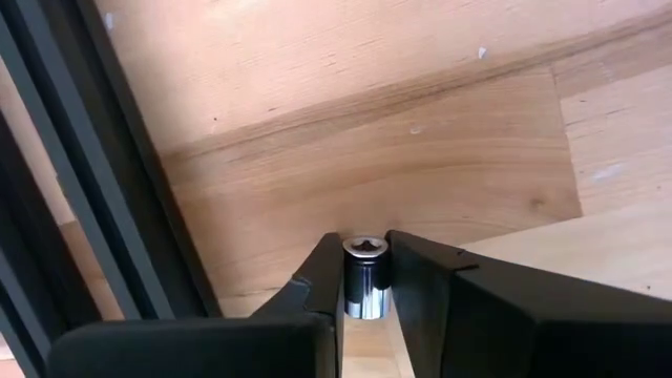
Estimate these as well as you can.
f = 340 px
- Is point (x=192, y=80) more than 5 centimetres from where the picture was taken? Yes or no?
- Yes.
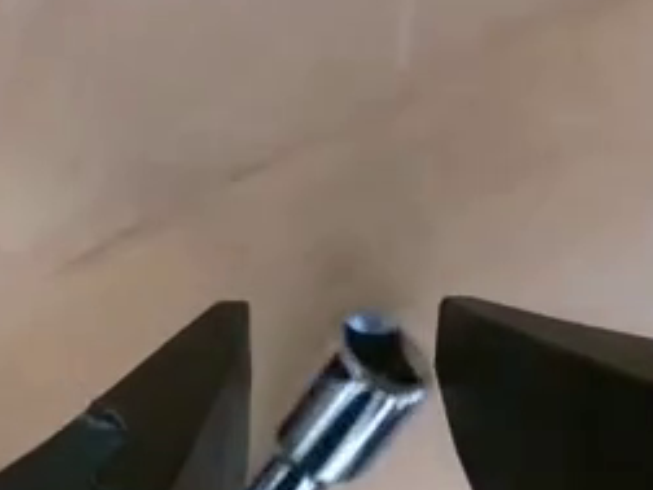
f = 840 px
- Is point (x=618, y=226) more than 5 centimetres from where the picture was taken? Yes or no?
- Yes.
